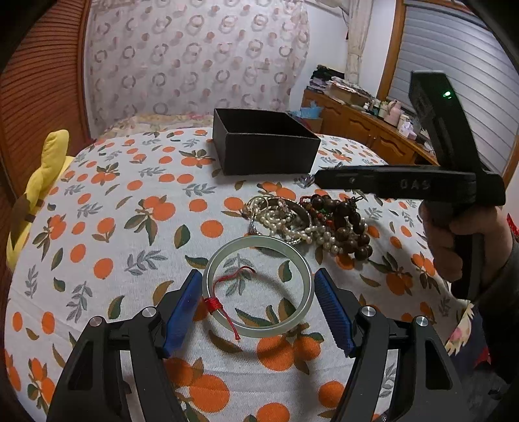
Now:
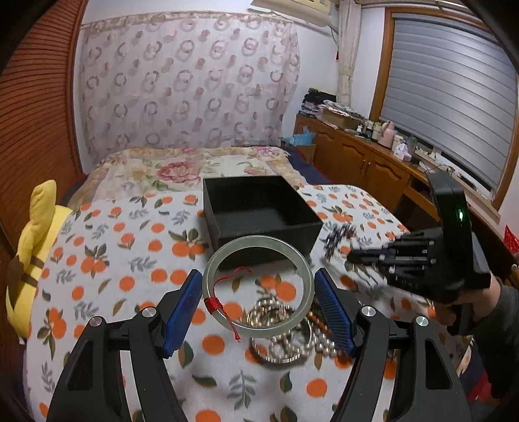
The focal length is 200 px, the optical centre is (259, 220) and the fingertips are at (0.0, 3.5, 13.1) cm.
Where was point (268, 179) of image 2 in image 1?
[273, 114]
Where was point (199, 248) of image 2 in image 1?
[207, 160]
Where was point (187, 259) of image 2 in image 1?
[194, 167]
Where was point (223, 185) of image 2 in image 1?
[232, 115]
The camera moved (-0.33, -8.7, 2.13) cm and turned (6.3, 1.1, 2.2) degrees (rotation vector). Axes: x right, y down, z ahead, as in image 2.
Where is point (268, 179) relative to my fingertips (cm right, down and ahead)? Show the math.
Match in image 1: (273, 114)
Lens distortion: too large to triangulate
Depth: about 31.8 cm
Right of the camera = (x - centre x) * depth / focal length = (268 - 259) * 31.8 / 200 = 1.4 cm
Down from the camera = (y - centre y) * depth / focal length = (179 - 220) * 31.8 / 200 = -6.5 cm
From the fingertips = (right, down, depth) - fingertips = (1.4, -6.5, 31.8) - (0.0, 3.5, 13.1) = (1.4, -10.0, 18.7) cm
Is that point where the fingertips would close? no
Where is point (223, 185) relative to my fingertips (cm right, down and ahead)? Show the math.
Match in image 1: (232, 115)
Lens distortion: too large to triangulate
Depth: about 29.6 cm
Right of the camera = (x - centre x) * depth / focal length = (223 - 259) * 29.6 / 200 = -5.3 cm
Down from the camera = (y - centre y) * depth / focal length = (185 - 220) * 29.6 / 200 = -5.2 cm
From the fingertips = (right, down, depth) - fingertips = (-5.3, -5.2, 29.6) - (0.0, 3.5, 13.1) = (-5.3, -8.7, 16.5) cm
Is that point where the fingertips would close? no
